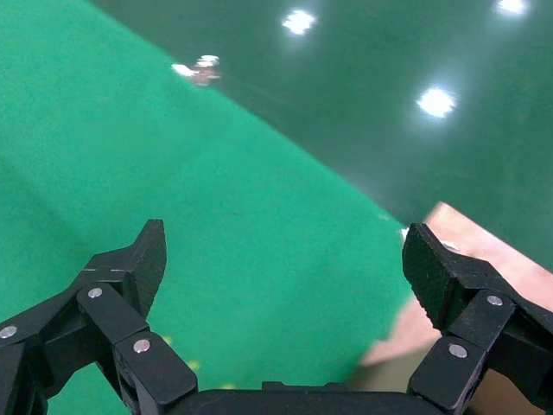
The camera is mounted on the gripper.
Question: Work out which of the spot at pixel x=116, y=62 and the spot at pixel x=382, y=143 is closer to the camera.
(A) the spot at pixel x=116, y=62
(B) the spot at pixel x=382, y=143
Answer: B

Question: How far does the worktop at x=68, y=130 lie from the point of view of this shot?
(A) 597mm
(B) 306mm
(C) 2278mm
(D) 1166mm
Answer: A

Question: ok so the spot at pixel x=181, y=181 and the spot at pixel x=331, y=371, which one is further away from the camera in this shot
(A) the spot at pixel x=331, y=371
(B) the spot at pixel x=181, y=181
Answer: B

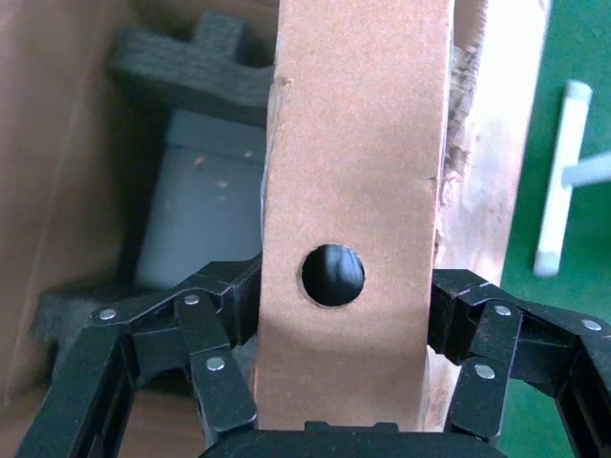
Question: How far does the spot at pixel x=400, y=205 lie from the point of view of this shot?
(A) 120mm
(B) 55mm
Answer: A

Question: ok so the spot at pixel x=62, y=328 and the box at x=357, y=162, which one is further away from the camera in this shot
(A) the box at x=357, y=162
(B) the spot at pixel x=62, y=328
Answer: B

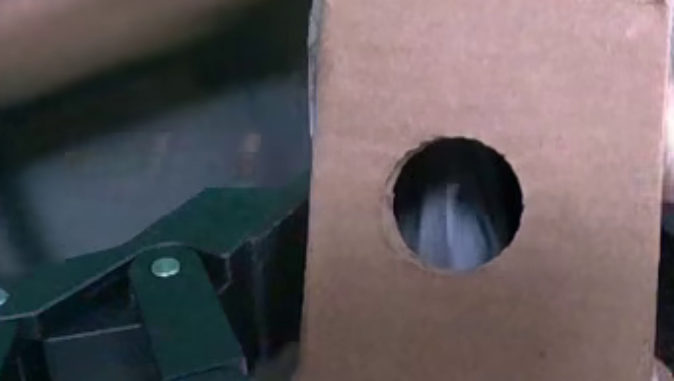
Question: How far does the spot at pixel x=109, y=154 lie from the point of view of this shot?
(A) 319mm
(B) 563mm
(C) 181mm
(D) 992mm
Answer: B

